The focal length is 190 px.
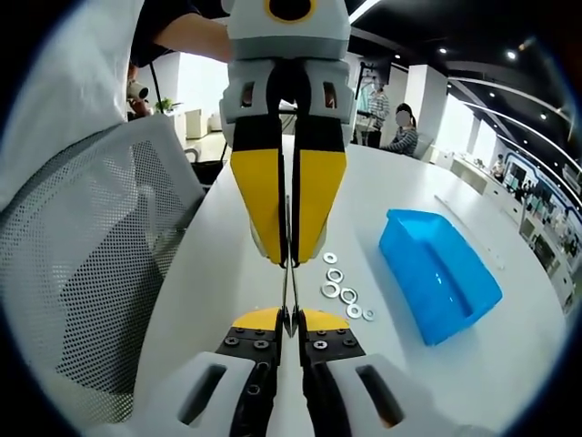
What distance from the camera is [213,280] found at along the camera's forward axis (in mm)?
172

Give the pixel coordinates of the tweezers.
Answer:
(296, 290)

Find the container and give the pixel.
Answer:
(438, 274)

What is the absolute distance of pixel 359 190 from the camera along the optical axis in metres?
0.380

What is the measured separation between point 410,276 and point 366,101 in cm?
205.3

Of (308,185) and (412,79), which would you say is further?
(412,79)

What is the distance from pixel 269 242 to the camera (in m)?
0.072

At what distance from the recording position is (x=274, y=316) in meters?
0.094

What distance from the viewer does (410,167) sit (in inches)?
25.17

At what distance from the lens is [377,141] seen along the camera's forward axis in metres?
2.264

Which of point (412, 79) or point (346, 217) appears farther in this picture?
point (412, 79)

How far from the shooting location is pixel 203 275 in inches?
6.88

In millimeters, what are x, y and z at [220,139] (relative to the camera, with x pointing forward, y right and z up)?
(3475, -1465, 1691)

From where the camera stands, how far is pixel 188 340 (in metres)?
0.118

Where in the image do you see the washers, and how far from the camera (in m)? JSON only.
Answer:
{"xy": [347, 295], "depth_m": 0.176}

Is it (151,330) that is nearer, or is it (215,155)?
(151,330)

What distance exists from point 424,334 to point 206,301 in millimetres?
211

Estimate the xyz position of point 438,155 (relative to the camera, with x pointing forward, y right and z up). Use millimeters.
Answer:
(2435, 2504, 1153)

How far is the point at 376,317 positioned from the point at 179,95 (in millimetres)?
5164

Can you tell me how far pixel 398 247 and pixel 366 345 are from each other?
11.6 centimetres
